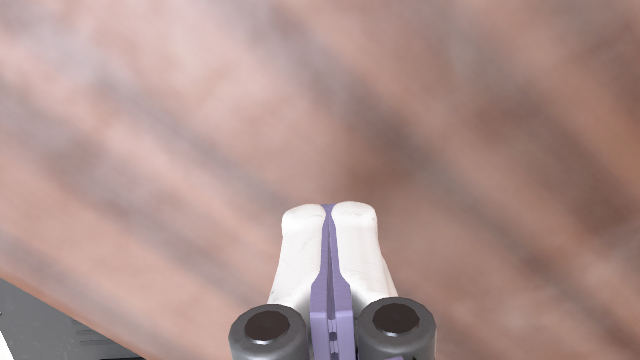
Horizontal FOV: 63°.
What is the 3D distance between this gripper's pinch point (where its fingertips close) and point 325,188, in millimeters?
46

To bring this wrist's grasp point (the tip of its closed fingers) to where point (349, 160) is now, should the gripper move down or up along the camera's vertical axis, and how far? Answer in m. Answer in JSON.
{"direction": "up", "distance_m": 0.029}

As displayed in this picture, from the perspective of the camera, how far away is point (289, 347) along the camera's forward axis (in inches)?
3.70

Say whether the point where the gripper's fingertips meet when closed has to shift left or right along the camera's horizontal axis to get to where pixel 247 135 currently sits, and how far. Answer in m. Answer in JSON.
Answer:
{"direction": "left", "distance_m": 0.026}

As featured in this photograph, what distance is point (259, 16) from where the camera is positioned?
0.150 metres

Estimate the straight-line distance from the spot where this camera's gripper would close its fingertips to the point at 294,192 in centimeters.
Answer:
4.7

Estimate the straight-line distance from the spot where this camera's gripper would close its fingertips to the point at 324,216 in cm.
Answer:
1.4

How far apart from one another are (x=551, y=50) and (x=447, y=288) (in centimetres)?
9.1

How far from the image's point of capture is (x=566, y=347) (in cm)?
20.7

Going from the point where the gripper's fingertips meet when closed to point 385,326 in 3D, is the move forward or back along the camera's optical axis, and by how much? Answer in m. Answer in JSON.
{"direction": "back", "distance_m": 0.039}

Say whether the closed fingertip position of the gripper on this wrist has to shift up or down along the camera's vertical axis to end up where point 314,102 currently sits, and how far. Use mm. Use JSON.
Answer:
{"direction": "up", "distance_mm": 47}

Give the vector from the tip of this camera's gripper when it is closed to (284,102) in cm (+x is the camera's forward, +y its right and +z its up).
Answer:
(2.7, -1.4, 4.7)

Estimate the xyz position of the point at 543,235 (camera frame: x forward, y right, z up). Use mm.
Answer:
(184, 78, -19)

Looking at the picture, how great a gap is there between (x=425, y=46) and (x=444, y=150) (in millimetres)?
35

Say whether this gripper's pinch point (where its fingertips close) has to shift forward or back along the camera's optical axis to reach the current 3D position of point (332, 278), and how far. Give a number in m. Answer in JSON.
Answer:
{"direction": "back", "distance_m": 0.022}

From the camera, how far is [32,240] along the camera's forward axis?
18.5 centimetres

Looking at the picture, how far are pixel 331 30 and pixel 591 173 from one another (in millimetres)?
98

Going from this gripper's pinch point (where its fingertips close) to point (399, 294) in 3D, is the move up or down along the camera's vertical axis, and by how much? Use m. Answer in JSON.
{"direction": "down", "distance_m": 0.020}

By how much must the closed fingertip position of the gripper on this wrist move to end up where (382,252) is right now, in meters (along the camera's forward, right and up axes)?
(0.053, 0.019, -0.003)

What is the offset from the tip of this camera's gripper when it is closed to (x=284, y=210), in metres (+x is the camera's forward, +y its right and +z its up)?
(0.045, -0.015, 0.013)
